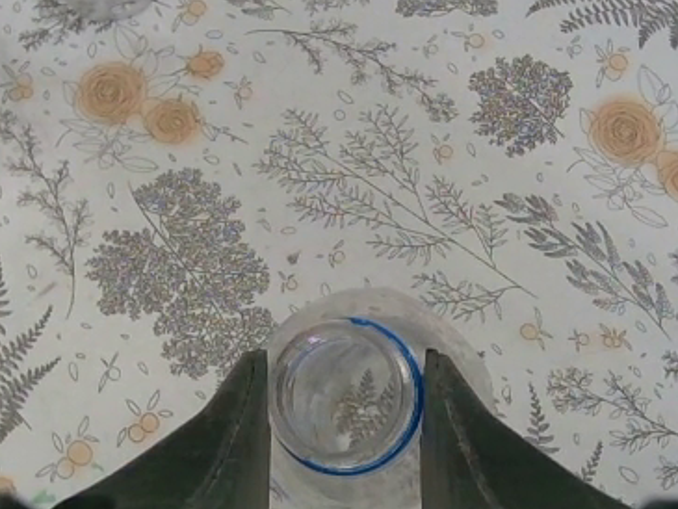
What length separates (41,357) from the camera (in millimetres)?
374

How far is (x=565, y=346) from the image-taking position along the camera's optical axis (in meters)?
0.365

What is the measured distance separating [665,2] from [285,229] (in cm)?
25.9

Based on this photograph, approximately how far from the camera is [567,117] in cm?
40.2

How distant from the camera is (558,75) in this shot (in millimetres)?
411

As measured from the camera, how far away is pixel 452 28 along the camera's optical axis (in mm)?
422

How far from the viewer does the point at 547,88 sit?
1.340 feet

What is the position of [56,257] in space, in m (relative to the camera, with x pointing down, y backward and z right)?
(0.002, -0.390, -0.149)

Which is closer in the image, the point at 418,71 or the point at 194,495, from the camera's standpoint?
the point at 194,495

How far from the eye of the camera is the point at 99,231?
39.3cm

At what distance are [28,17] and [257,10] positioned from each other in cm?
13.5

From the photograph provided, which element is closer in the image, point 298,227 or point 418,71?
point 298,227

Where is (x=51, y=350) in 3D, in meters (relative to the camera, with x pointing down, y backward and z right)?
(0.049, -0.375, -0.147)

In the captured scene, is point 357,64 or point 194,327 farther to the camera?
point 357,64

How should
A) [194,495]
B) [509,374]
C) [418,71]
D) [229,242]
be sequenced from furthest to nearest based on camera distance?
[418,71] > [229,242] > [509,374] > [194,495]

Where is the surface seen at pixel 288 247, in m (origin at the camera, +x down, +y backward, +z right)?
(-0.003, -0.386, -0.026)

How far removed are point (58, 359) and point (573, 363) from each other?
0.261 m

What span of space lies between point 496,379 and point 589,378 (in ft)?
0.153

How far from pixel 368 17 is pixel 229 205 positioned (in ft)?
0.454

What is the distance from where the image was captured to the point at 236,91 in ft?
1.362

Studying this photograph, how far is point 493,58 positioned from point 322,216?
13.5 centimetres

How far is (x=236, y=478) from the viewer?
87 millimetres

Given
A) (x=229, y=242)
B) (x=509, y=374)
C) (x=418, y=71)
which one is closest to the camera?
(x=509, y=374)
